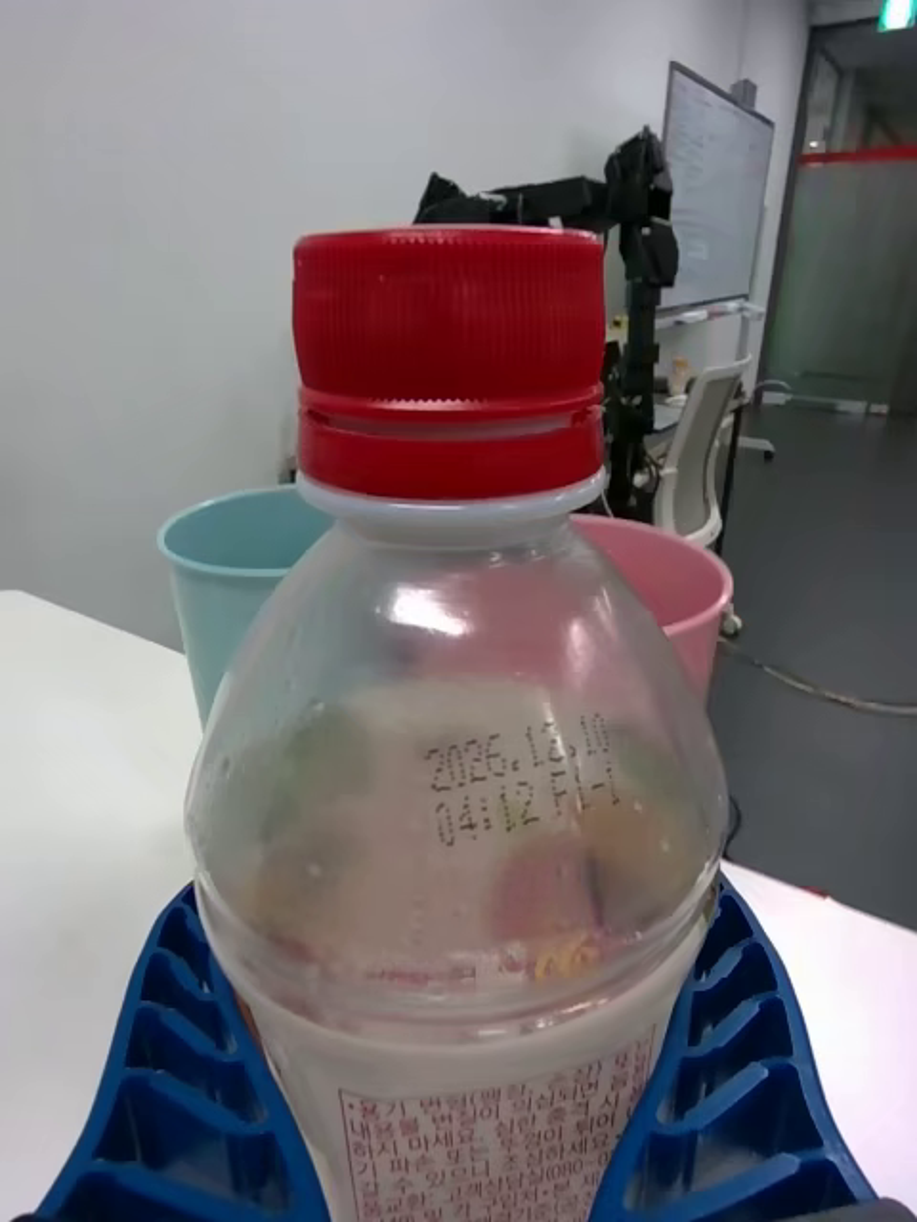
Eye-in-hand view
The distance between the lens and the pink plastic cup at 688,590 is 40.2 cm.
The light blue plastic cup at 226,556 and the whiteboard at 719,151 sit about 383.9 cm from each other.
